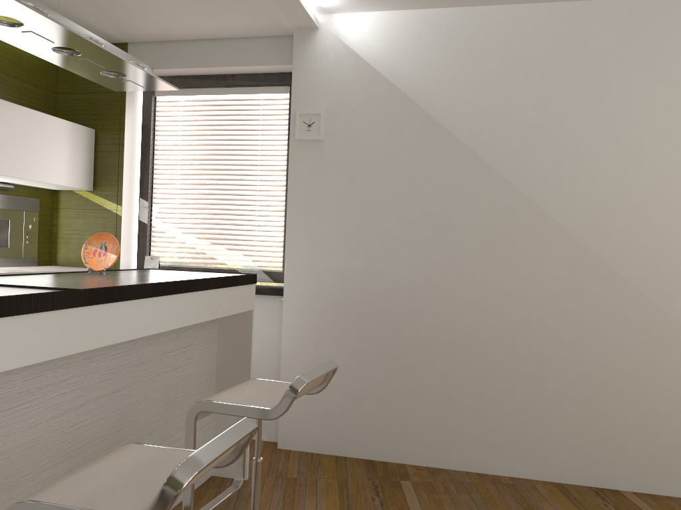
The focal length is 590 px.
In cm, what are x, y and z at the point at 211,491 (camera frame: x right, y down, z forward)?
(-67, 123, 307)

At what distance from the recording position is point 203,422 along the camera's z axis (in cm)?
315

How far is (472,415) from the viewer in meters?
3.48

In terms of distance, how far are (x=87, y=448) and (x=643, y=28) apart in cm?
346

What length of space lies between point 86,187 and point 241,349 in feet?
5.86

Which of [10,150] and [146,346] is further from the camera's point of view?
[10,150]

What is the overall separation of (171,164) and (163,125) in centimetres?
29

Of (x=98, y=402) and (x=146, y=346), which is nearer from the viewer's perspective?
(x=98, y=402)

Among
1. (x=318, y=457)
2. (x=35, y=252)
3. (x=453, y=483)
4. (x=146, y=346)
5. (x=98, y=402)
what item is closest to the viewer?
(x=98, y=402)

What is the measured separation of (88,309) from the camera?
1.85 m

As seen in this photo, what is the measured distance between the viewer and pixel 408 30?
11.7 ft

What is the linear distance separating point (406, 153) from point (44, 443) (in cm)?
246

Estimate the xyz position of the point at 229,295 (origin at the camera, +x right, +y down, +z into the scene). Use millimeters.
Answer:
(-546, 202, 2909)

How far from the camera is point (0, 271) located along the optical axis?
3300mm

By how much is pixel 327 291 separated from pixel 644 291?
1813mm

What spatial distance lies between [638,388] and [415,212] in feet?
5.21

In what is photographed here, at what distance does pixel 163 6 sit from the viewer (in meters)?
3.44

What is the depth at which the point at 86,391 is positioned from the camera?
2179 millimetres

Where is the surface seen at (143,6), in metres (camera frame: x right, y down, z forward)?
(-1.15, -1.46, 3.47)

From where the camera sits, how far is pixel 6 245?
3.84 metres

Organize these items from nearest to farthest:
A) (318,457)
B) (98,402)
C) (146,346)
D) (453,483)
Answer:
(98,402) < (146,346) < (453,483) < (318,457)

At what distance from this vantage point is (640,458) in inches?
129

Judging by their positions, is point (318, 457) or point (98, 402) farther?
point (318, 457)
